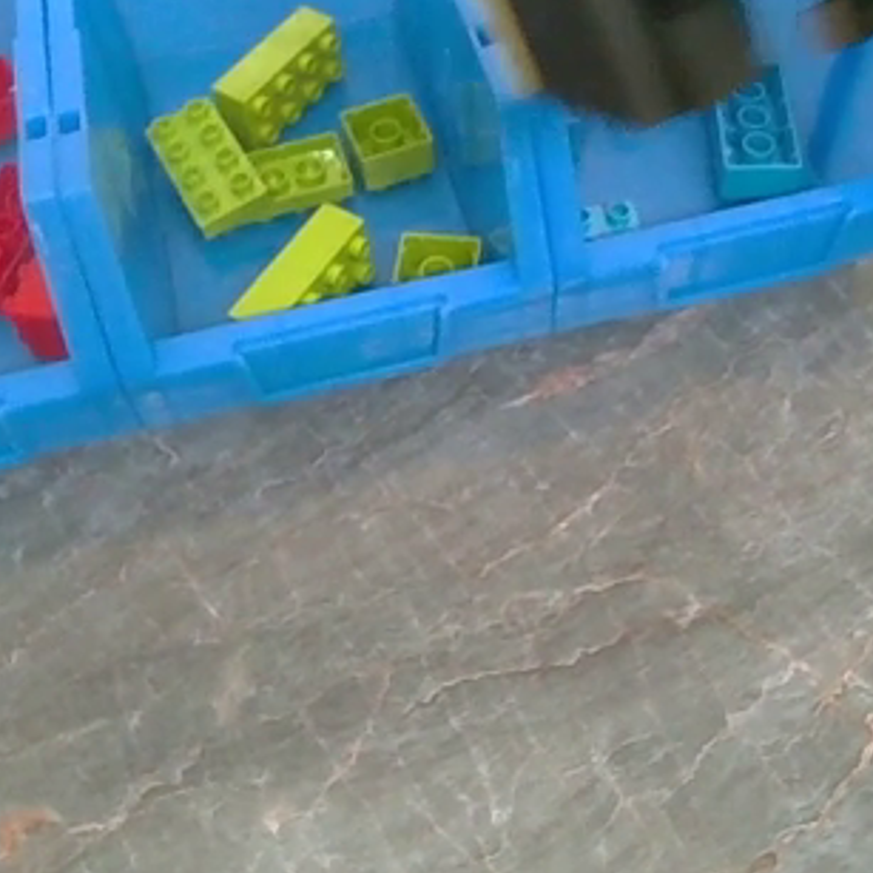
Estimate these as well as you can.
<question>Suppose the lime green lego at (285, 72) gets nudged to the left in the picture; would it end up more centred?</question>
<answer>No</answer>
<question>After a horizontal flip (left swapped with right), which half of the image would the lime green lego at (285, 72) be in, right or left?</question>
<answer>Right</answer>
